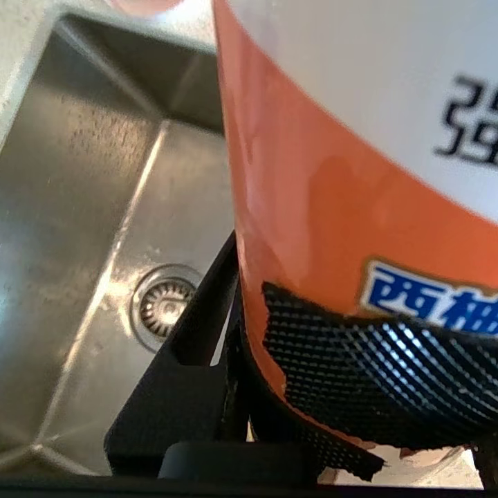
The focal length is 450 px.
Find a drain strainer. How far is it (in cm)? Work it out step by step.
Pixel: (167, 288)
Edge pixels: (137, 337), (181, 265)
Apparent size = √((181 - 137)² + (337 - 265)²) = 84 px
Actual size ≈ 10.9 cm
Depth = focal length × actual size / apparent size = 450 × 10.9 / 84 = 58.4 cm
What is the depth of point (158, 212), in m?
0.612
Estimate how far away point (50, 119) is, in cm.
45.4
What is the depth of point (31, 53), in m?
0.425
